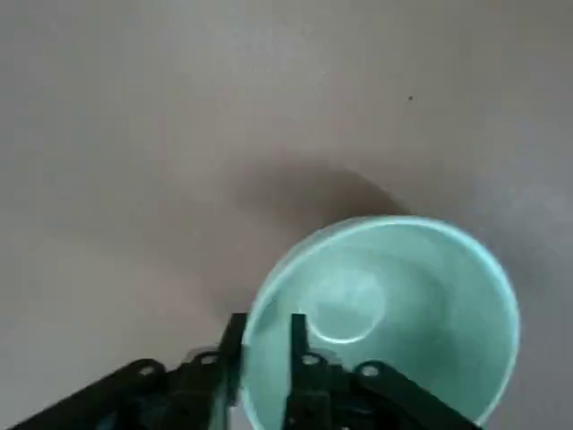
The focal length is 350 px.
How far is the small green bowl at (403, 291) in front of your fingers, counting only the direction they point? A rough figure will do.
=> Approximately 0.02m.
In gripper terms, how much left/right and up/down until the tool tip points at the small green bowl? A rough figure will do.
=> The offset is 0.07m to the right and 0.01m up.
